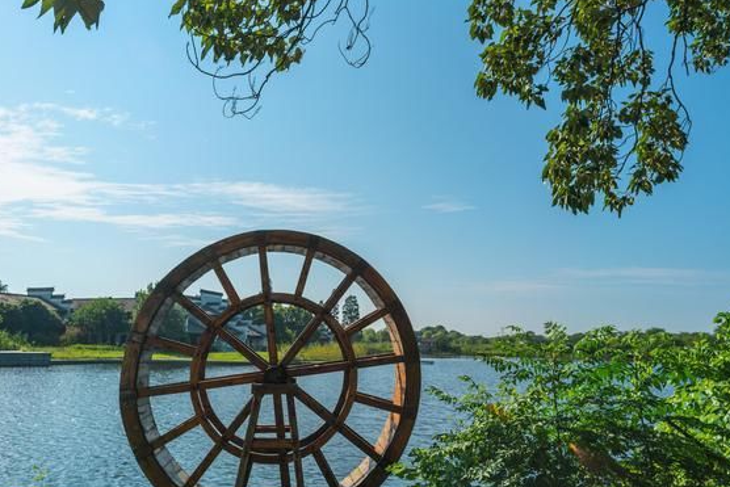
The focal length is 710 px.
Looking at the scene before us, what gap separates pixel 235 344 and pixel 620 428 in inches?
155

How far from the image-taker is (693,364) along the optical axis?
241 inches

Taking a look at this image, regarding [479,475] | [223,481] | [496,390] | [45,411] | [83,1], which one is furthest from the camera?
[45,411]

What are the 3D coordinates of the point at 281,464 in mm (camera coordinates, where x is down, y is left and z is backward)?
(2056, 779, -6663)

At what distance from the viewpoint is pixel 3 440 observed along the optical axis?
63.6 ft

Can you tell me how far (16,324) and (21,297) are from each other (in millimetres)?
11818

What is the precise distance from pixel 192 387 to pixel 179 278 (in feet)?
3.41

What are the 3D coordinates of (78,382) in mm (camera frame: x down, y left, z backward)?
(6922, 14271, -35241)

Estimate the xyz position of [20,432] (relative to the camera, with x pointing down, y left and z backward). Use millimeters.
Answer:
(5555, 10128, -20799)

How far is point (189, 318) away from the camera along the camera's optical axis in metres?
68.4

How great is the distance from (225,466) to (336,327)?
9.33 metres

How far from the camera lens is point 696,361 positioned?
6.22 meters

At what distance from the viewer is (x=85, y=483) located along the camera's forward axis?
13959 millimetres

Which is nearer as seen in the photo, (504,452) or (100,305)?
(504,452)

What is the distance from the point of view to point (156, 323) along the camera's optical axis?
685 cm

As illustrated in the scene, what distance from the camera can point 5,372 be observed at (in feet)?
131

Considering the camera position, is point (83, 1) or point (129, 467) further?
point (129, 467)

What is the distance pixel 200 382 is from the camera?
22.1ft

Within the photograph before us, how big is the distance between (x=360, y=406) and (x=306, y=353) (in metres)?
25.6

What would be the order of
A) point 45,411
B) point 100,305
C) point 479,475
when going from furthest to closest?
1. point 100,305
2. point 45,411
3. point 479,475

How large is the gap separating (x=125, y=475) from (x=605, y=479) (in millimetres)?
12521

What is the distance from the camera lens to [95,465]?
1572 cm

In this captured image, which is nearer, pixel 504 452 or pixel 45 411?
pixel 504 452
